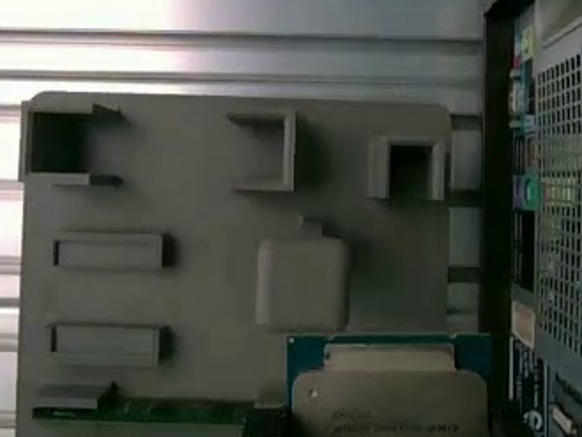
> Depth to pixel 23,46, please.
Roughly 0.374 meters from the viewpoint.
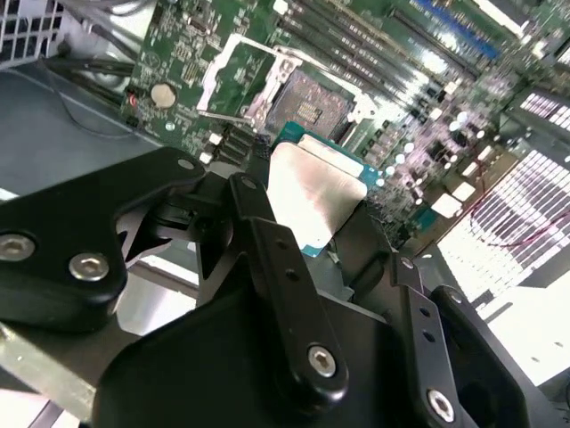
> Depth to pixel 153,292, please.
Roughly 0.402 meters from the viewpoint.
